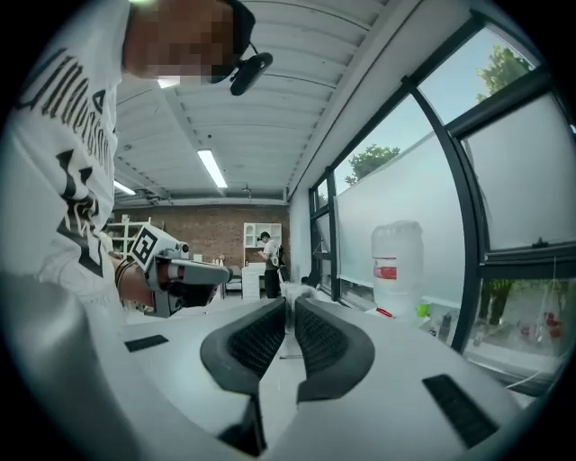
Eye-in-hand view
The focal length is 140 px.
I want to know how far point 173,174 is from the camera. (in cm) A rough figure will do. 234 centimetres.
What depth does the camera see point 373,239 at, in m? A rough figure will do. 0.65 metres.
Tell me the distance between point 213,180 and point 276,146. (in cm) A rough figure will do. 137 centimetres.
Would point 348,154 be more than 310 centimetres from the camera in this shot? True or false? False.
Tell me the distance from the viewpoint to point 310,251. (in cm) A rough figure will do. 301 centimetres.
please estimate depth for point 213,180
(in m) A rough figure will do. 2.35 metres.
